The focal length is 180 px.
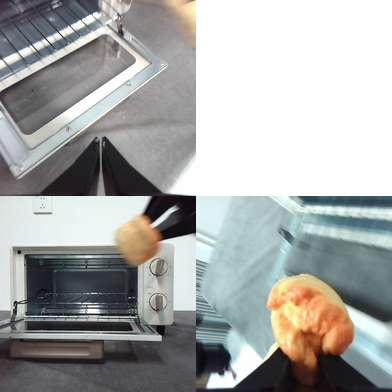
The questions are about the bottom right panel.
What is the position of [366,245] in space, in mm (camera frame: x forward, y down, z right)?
(293, -78, 118)

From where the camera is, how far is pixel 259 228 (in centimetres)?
56.0

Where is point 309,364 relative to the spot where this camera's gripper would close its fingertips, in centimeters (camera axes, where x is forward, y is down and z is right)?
(-4.0, 0.3, 0.0)

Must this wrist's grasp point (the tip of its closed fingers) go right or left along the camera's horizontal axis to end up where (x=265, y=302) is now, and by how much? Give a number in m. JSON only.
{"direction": "left", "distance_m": 0.077}

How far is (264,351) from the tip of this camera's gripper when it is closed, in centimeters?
31.0

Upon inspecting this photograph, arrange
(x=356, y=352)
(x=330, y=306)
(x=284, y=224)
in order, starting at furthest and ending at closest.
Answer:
(x=284, y=224) > (x=356, y=352) > (x=330, y=306)

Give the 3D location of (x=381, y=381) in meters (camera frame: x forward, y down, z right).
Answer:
(0.234, 0.113, 0.113)

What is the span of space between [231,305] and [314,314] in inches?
20.49

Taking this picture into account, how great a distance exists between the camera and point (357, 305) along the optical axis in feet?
0.918

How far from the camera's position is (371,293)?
10.60 inches

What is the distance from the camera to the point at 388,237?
0.886 ft

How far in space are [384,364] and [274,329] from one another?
0.207 meters

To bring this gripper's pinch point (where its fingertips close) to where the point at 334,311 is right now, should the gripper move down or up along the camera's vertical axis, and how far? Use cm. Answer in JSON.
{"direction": "up", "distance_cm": 2.1}

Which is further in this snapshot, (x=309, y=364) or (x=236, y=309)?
(x=236, y=309)

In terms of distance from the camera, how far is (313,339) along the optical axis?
87mm

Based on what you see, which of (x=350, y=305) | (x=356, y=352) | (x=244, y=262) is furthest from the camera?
(x=244, y=262)

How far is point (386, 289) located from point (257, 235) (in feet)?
1.377

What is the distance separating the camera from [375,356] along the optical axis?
245 millimetres

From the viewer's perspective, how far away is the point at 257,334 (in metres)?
0.445

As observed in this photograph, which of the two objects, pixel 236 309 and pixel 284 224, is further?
pixel 236 309

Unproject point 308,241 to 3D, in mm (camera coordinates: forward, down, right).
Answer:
(393, -112, 30)

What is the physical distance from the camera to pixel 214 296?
0.674m

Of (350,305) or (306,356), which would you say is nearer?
(306,356)

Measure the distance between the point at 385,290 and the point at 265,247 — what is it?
35.0 cm

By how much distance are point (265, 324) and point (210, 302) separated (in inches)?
13.68

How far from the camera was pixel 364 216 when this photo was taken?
0.963ft

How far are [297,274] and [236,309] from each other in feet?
0.787
